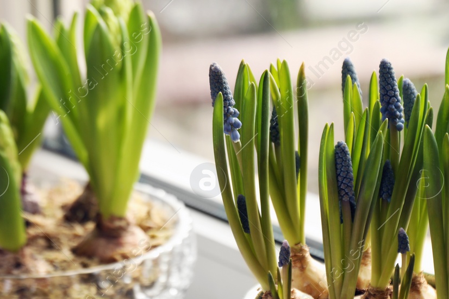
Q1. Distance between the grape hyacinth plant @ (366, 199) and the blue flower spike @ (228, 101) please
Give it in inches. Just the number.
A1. 2.9

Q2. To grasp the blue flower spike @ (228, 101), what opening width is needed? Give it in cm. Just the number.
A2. 1.0

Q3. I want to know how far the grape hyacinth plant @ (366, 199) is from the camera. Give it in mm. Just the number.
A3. 524

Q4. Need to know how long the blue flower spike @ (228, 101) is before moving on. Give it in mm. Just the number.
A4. 36

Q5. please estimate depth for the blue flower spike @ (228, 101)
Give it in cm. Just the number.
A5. 52.1

